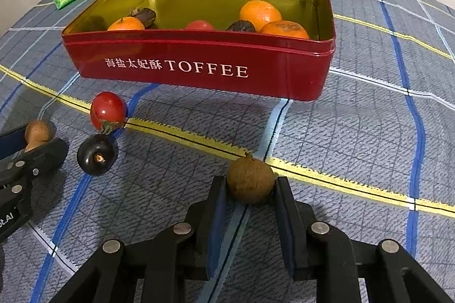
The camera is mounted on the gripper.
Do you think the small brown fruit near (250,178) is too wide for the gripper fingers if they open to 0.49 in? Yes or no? Yes
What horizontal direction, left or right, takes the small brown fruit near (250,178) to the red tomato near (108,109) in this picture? Left
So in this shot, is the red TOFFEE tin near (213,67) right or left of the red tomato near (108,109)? Right
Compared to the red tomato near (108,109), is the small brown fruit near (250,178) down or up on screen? Down
